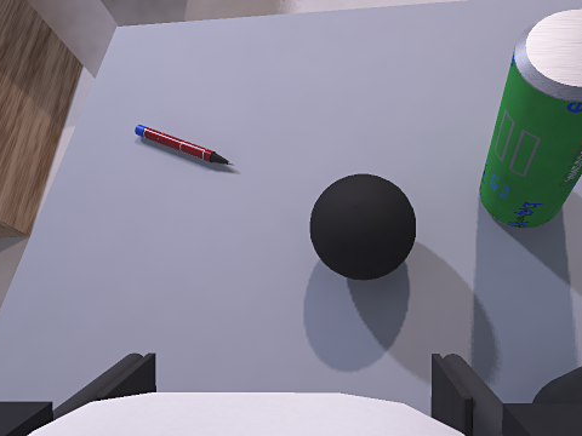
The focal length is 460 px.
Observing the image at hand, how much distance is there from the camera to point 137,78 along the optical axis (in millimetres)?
449

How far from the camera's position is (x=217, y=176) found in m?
0.375

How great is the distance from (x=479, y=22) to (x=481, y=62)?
0.148ft

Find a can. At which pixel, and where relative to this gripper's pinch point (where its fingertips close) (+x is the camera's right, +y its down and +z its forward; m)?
(557, 110), offset (0.115, -0.096, 0.059)

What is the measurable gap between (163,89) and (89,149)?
8.6 cm

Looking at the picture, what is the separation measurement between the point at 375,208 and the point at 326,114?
0.145 metres

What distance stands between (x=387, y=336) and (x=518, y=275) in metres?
0.092

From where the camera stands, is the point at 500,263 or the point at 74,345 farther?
the point at 74,345

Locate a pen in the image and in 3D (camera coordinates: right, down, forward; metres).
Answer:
(180, 144), at (-0.091, -0.061, 0.387)

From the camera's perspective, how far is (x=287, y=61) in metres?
0.414

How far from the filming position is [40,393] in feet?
1.076

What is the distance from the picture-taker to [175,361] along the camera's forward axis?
1.032ft

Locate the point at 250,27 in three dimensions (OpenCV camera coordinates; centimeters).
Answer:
(-3.9, -18.3, 44.5)

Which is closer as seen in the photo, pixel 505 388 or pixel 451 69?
pixel 505 388

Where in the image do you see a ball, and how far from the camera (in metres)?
(363, 227), 0.256 metres

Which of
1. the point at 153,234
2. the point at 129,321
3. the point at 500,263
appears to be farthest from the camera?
the point at 153,234

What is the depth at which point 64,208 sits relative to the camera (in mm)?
397

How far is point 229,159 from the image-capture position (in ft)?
1.247

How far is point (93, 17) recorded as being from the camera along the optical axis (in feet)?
3.840

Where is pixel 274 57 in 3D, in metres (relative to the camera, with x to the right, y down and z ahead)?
(-0.014, -0.146, 0.420)
